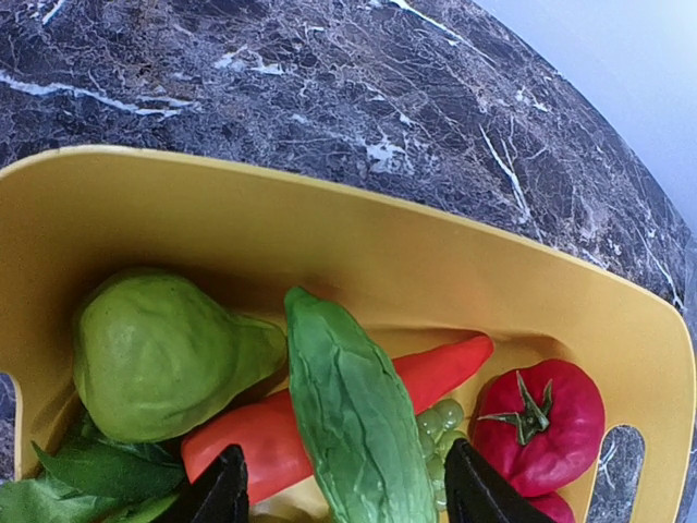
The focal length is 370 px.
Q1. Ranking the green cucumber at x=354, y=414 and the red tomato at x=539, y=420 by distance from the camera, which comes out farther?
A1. The red tomato.

